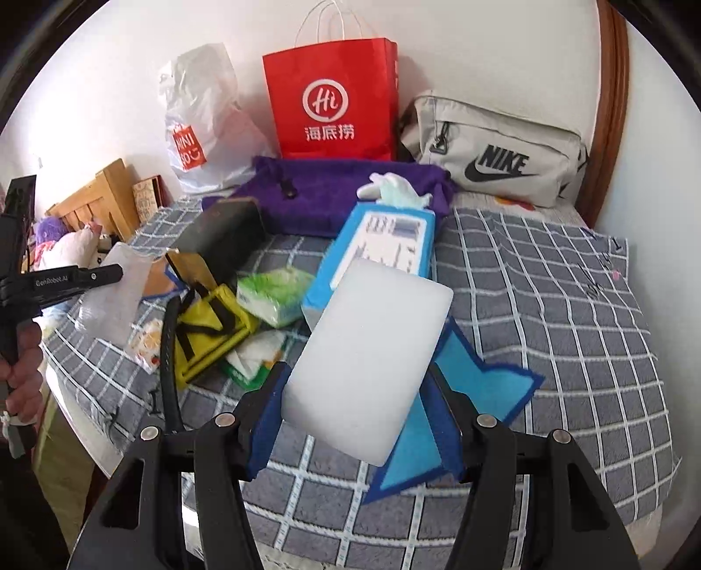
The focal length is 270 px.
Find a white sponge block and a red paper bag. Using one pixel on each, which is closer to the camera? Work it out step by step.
White sponge block: pixel (354, 382), depth ≈ 9.8 cm
Red paper bag: pixel (334, 99), depth ≈ 38.1 cm
Comparison: 9.8 < 38.1
Answer: white sponge block
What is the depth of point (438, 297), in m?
0.109
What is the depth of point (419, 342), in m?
0.102
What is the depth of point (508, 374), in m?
0.193
